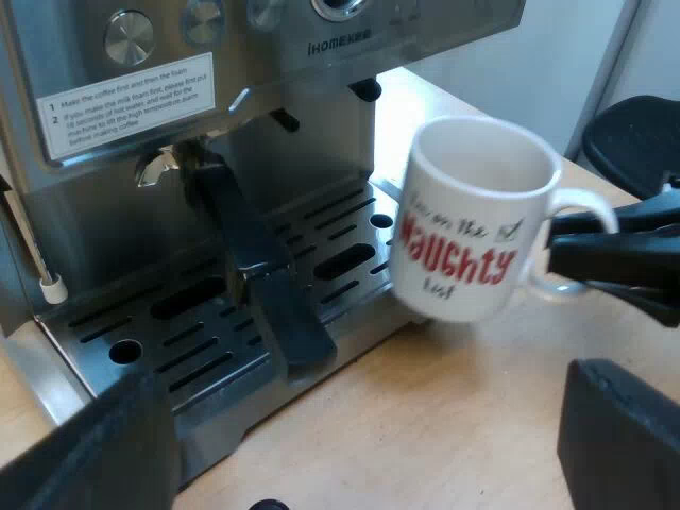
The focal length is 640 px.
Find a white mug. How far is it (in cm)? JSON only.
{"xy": [468, 223], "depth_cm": 34.2}
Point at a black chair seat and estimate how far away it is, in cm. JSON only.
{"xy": [627, 138], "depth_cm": 112.9}
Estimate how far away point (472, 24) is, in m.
0.356
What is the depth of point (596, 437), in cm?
10.5
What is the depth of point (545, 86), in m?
1.443
